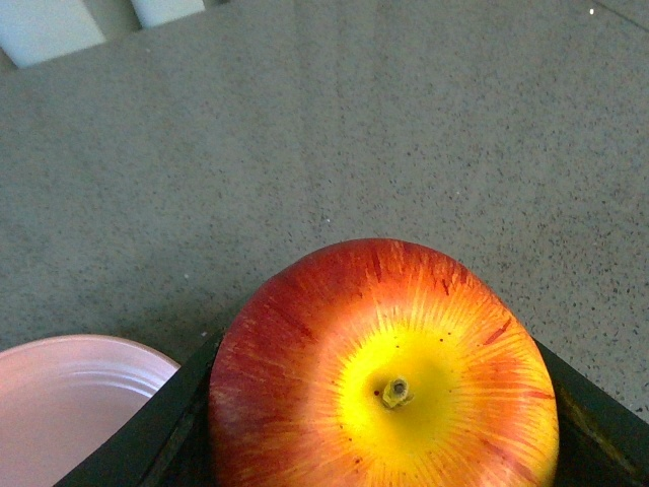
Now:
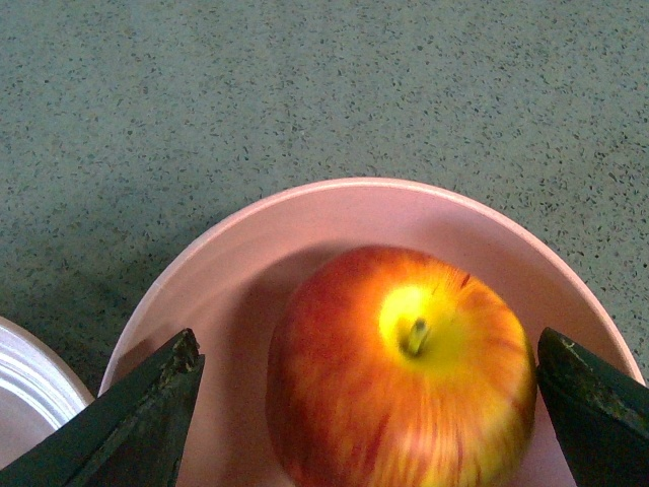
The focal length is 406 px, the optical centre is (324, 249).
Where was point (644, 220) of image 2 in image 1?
[574, 271]
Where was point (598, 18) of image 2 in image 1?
[541, 122]
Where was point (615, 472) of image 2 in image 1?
on the gripper
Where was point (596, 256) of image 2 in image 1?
[538, 298]
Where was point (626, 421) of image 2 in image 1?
on the gripper
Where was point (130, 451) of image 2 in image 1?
on the gripper
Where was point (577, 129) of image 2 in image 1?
[525, 206]
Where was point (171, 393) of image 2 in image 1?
on the gripper
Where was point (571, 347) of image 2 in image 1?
on the gripper
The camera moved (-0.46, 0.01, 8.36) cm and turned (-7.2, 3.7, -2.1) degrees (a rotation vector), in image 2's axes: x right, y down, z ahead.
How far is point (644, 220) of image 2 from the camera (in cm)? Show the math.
Same point in image 1: (574, 271)
Lens distortion: small
Corrected for the turn = (574, 271) rotated by (7.2, -3.7, 2.1) degrees = (539, 228)
Shift in x = 539 - 644 = -105 px
Pixels from centre = 539 - 324 = 215 px
Depth = (focal length * move right - pixels from centre * move ahead) / shift = (406 * (-0.46) - 215 * 8.36) / (-105) = (-186.76 - 1797.4) / (-105) = -1984.16 / (-105) = 18.9 cm
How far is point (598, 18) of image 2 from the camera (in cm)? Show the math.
Same point in image 1: (541, 122)
Lens distortion: small
Corrected for the turn = (541, 122) rotated by (7.2, -3.7, 2.1) degrees = (523, 77)
Shift in x = 523 - 598 = -75 px
Pixels from centre = 523 - 324 = 199 px
Depth = (focal length * move right - pixels from centre * move ahead) / shift = (406 * (-0.46) - 199 * 8.36) / (-75) = (-186.76 - 1663.64) / (-75) = -1850.4 / (-75) = 24.7 cm
